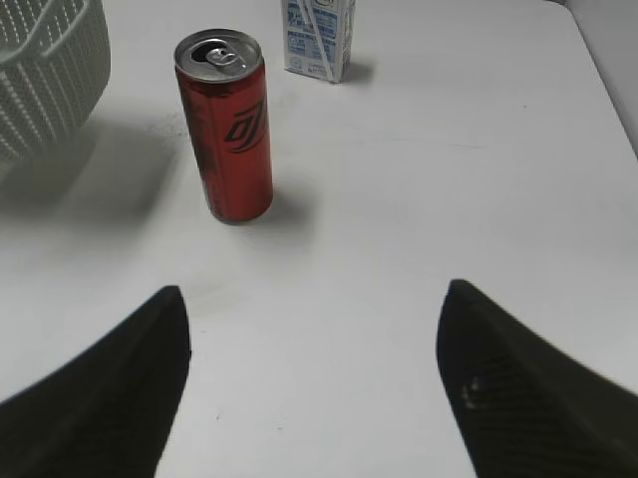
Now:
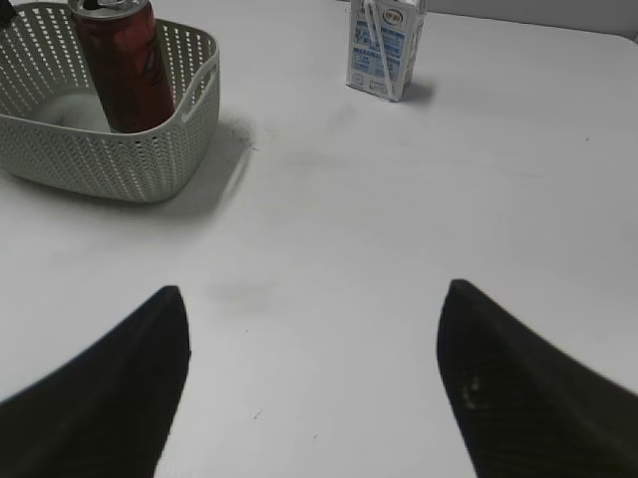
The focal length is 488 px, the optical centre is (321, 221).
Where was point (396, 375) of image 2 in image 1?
[358, 358]
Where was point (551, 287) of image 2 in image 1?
[500, 254]
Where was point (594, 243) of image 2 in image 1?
[537, 207]
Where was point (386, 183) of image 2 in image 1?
[333, 167]
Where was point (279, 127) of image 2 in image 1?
hidden
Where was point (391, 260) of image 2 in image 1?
[344, 243]
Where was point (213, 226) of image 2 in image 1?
[160, 227]
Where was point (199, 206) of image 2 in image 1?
[143, 208]
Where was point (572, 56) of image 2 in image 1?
[504, 25]
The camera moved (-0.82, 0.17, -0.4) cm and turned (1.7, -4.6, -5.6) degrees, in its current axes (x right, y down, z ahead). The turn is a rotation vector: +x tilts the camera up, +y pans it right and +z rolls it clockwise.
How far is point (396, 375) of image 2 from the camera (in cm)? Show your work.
Match in image 1: (358, 358)
Lens distortion: small
With the camera's turn undone = (358, 358) rotated by (-1.7, 4.6, 5.6) degrees = (384, 380)
Shift in x = 384 - 396 = -12 px
Pixels from centre = 384 - 321 = 63 px
Depth = (focal length × move right - pixels from centre × move ahead) / shift = (488 × (-0.82) - 63 × (-0.4)) / (-12) = (-400.16 - (-25.2)) / (-12) = -374.96 / (-12) = 31.2 cm
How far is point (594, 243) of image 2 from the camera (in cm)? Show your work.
Match in image 1: (537, 207)
Lens distortion: small
With the camera's turn undone = (537, 207) rotated by (-1.7, 4.6, 5.6) degrees = (585, 245)
Shift in x = 585 - 594 = -9 px, too small to triangulate
Depth ≈ 36.6 cm
